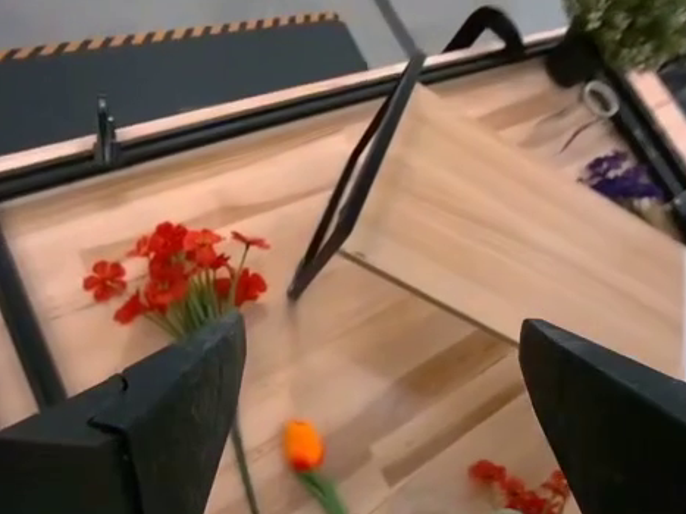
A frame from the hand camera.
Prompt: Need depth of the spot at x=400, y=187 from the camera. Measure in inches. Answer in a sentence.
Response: The spot at x=400, y=187 has a depth from the camera of 15.8 in.

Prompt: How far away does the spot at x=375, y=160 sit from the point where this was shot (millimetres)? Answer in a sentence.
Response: From the viewpoint of this photo, the spot at x=375, y=160 is 371 mm away.

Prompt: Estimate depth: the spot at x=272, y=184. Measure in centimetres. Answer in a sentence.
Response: The spot at x=272, y=184 appears at a camera distance of 53.2 cm.

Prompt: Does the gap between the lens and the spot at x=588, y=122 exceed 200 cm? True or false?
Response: false

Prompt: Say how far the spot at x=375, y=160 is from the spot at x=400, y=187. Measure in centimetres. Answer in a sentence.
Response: The vector from the spot at x=375, y=160 to the spot at x=400, y=187 has a length of 4.1 cm.

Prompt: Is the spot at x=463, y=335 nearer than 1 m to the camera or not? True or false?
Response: true

